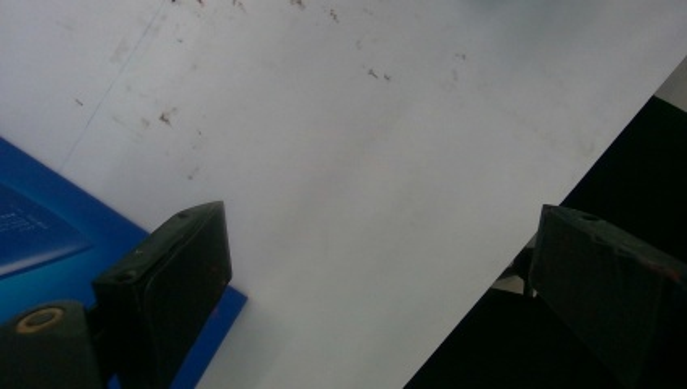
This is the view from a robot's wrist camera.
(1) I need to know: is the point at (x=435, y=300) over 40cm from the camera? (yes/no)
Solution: no
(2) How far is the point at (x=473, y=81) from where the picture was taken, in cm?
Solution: 27.5cm
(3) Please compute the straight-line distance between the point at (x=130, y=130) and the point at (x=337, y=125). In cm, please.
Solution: 15.9cm
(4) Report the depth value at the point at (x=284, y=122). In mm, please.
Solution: 269mm
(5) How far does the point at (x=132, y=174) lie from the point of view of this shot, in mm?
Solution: 270mm
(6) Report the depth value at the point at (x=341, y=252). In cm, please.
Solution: 28.7cm
